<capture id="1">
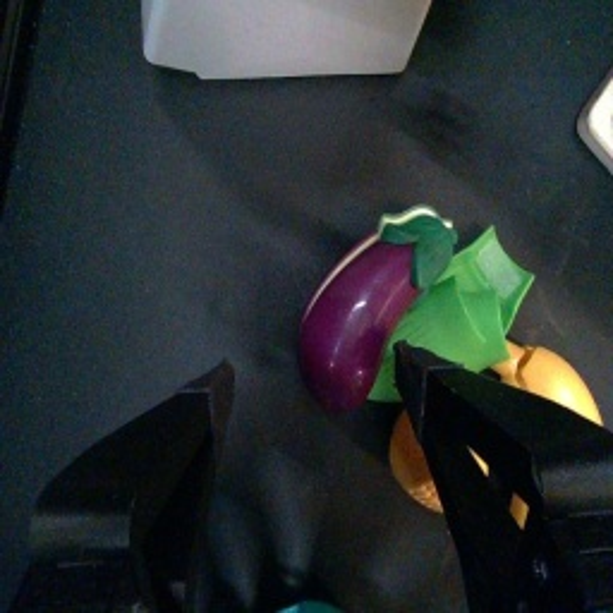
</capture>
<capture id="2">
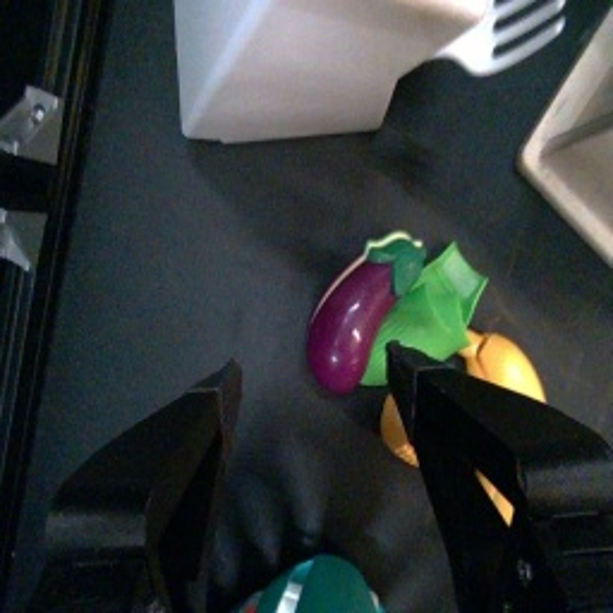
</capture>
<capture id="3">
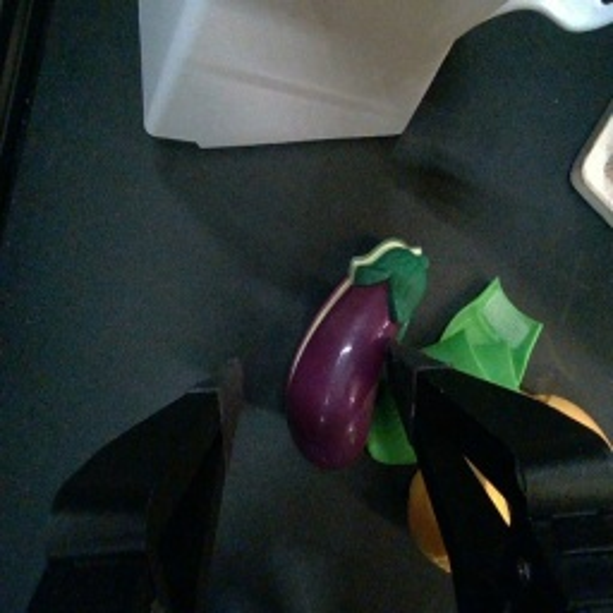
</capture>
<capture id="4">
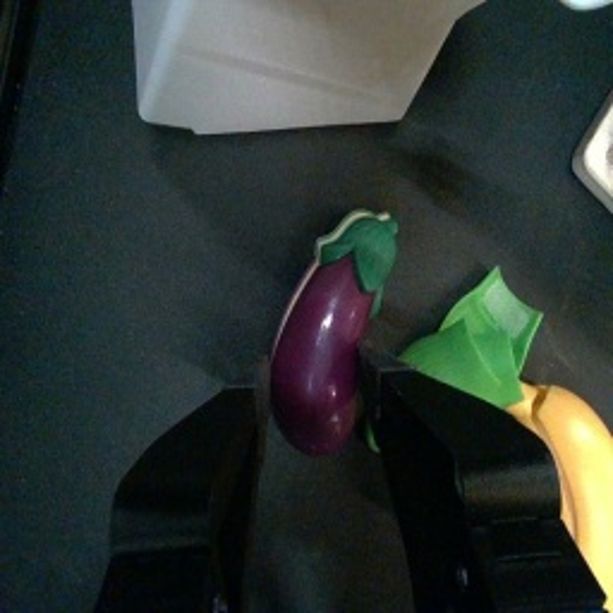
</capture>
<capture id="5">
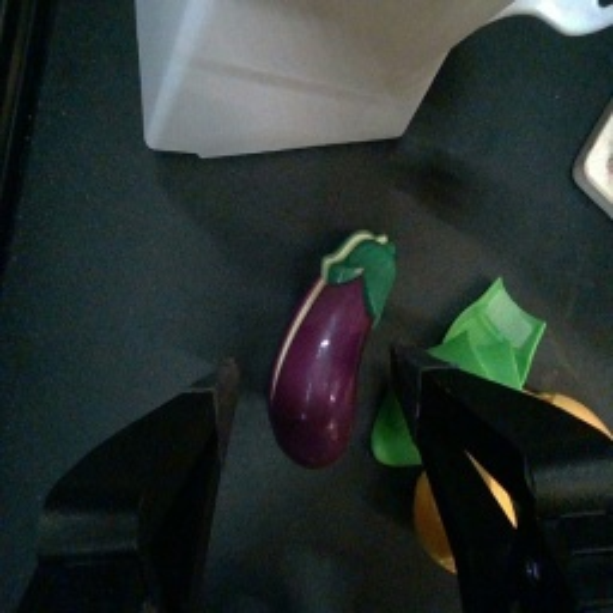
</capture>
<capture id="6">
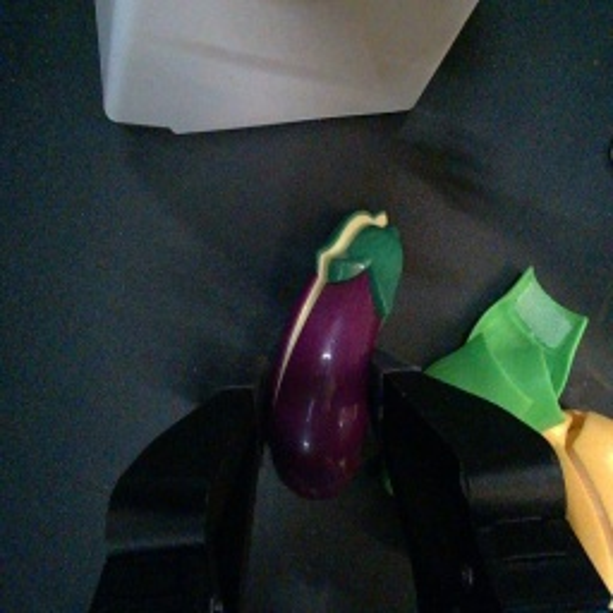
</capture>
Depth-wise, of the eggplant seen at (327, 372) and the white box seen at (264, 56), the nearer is the white box.
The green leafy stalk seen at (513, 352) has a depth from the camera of 128 millimeters.
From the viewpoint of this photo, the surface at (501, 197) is 136 millimeters away.
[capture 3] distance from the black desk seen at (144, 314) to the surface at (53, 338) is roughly 44 millimeters
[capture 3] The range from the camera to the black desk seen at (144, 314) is 169 millimeters.
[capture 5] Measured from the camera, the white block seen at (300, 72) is 104 millimeters away.
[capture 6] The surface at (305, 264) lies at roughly 141 millimeters from the camera.
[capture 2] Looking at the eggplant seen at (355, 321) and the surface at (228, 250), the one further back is the surface at (228, 250).
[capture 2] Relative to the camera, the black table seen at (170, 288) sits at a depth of 225 millimeters.
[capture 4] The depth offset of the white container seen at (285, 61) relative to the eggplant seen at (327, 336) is -28 millimeters.
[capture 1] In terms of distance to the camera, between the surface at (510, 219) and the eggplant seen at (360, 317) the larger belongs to the surface at (510, 219).
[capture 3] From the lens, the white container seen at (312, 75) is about 110 millimeters away.
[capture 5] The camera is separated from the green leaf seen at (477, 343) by 150 millimeters.
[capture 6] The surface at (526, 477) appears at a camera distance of 72 millimeters.
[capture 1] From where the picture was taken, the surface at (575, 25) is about 147 millimeters away.
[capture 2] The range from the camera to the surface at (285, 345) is 222 millimeters.
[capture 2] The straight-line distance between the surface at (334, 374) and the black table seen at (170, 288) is 107 millimeters.
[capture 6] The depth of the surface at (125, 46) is 84 millimeters.
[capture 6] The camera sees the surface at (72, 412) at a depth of 151 millimeters.
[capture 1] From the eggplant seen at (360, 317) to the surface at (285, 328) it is 47 millimeters.
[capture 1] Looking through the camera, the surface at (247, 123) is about 164 millimeters away.
